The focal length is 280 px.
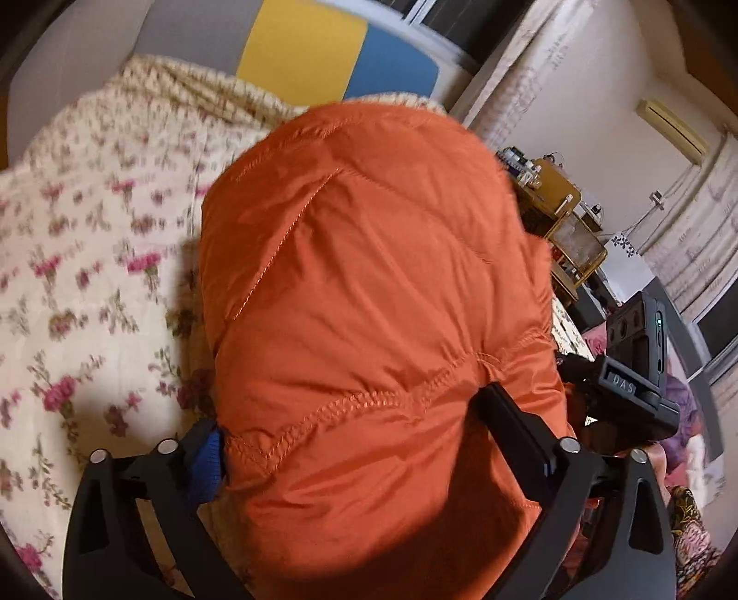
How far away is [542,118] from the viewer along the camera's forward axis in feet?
4.44

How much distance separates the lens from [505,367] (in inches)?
4.46

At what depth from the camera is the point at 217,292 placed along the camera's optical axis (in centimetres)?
10.1

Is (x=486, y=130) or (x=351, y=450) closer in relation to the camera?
(x=351, y=450)

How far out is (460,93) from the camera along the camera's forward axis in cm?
112.4

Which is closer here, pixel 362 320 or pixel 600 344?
pixel 362 320

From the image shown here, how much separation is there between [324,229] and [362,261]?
1.8 cm

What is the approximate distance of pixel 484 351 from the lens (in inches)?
4.43

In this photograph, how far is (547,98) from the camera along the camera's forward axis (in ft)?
3.97

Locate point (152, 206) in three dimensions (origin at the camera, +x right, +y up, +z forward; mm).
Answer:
(-204, 97, 198)

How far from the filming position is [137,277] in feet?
0.51

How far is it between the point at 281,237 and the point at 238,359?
0.04 meters

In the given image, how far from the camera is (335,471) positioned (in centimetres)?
7.2

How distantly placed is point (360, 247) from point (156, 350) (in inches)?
5.57

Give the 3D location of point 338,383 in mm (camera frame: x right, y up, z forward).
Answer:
(-9, -22, 83)

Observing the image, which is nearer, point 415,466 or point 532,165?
point 415,466
